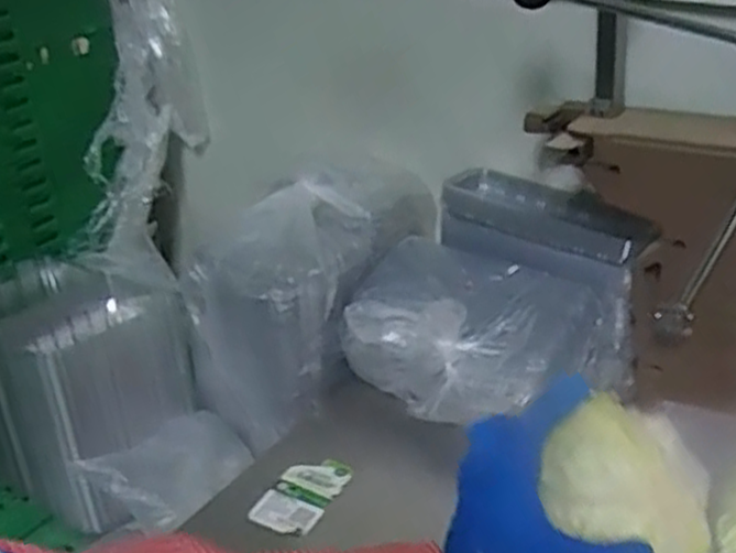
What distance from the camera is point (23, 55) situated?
3.349 feet

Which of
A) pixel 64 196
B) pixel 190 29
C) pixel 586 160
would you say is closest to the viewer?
pixel 586 160

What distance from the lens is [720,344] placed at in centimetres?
75.5

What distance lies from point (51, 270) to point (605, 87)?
0.704 meters

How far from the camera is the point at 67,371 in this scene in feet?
2.985

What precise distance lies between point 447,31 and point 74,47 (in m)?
0.474

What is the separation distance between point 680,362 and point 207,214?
2.466 ft

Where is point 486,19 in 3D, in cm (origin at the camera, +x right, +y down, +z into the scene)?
(13.5, -29.2, 95.0)

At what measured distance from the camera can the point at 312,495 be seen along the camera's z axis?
0.782 metres

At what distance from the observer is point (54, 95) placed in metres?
1.099

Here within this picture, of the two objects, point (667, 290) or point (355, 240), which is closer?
point (667, 290)

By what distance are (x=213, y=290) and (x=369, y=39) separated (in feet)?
1.137

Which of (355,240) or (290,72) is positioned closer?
(355,240)

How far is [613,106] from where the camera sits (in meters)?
0.744

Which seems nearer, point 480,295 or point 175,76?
point 480,295

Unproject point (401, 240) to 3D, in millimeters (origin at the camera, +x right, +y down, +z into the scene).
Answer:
(37, -40, 935)

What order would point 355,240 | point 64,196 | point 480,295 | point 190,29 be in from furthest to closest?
point 64,196
point 190,29
point 355,240
point 480,295

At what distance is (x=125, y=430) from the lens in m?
0.973

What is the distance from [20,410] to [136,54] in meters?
0.453

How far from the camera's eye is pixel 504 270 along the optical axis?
0.864 meters

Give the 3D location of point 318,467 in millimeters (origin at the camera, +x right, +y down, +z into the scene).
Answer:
(-47, 183, 805)

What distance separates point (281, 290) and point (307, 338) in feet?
0.222

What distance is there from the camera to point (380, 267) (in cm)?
91.2
